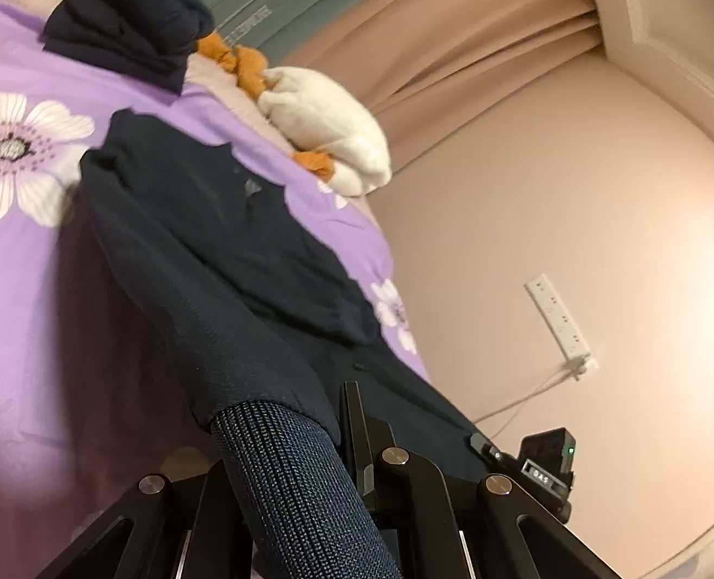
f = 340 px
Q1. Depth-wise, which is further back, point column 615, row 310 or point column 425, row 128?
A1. Point column 425, row 128

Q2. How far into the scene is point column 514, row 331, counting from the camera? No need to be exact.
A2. 1131 mm

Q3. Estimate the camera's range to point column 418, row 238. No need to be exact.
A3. 1494 mm

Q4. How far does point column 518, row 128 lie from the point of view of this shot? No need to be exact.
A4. 1406 mm

